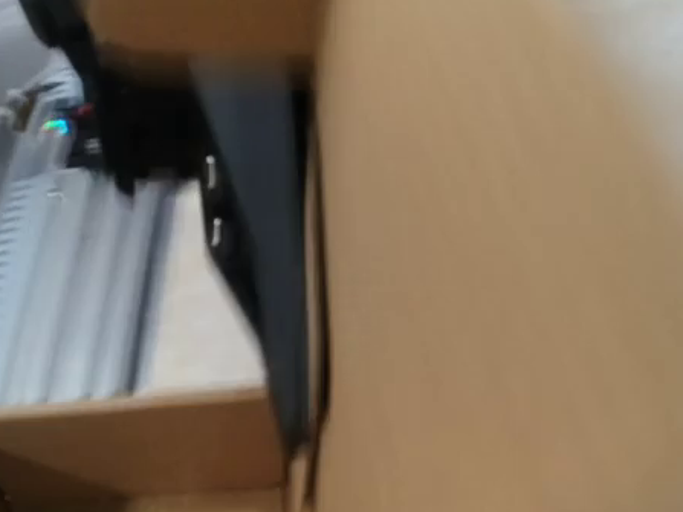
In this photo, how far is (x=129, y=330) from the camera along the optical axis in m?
0.462

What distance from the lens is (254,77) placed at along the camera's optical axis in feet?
0.464

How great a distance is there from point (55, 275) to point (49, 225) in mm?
52

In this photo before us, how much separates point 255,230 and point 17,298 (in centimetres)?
40.7

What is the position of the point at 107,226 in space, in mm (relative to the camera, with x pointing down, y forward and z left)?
(-20, 524, 162)

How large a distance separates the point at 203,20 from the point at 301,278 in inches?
2.01

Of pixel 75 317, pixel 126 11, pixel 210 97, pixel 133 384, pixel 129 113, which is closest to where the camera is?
pixel 126 11

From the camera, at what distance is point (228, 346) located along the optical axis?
439 millimetres

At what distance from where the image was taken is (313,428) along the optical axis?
0.487ft

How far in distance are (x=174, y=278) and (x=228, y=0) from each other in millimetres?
369

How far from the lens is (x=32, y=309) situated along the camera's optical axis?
0.491m

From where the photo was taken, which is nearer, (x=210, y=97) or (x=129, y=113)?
(x=210, y=97)

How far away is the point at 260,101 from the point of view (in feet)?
0.472

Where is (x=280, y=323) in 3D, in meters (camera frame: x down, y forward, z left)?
(0.013, 0.147, 0.012)

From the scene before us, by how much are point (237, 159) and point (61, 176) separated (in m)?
0.467

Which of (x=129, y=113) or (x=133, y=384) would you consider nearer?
(x=129, y=113)

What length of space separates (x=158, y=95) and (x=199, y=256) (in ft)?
1.046

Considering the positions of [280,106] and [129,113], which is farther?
[129,113]

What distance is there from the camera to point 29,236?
1.760 feet

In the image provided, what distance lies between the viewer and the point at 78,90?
637 millimetres

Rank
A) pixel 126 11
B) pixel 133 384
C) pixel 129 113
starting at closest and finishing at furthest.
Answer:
pixel 126 11, pixel 129 113, pixel 133 384

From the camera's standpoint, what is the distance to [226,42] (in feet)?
0.434

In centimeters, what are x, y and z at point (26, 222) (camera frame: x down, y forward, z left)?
(-2.5, 54.7, 23.2)
